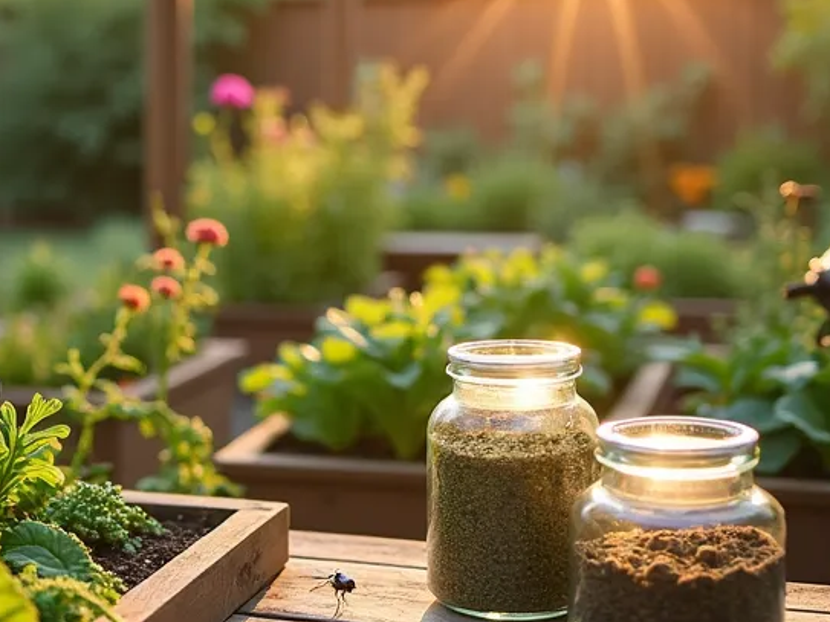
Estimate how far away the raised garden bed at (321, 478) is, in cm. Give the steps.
Endpoints: (216, 452), (427, 523)
Real span ≈ 42.0 cm
Span in the image = √((427 - 216)² + (523 - 452)²) = 223 px
Focal length ≈ 1480 px
Depth = focal length × real span / span in the image = 1480 × 42.0 / 223 = 278.7 cm
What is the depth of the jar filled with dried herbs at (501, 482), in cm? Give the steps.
Endpoints: (512, 340), (512, 621)
Real span ≈ 30.8 cm
Span in the image = 621 - 340 = 281 px
Depth = focal length × real span / span in the image = 1480 × 30.8 / 281 = 162.2 cm
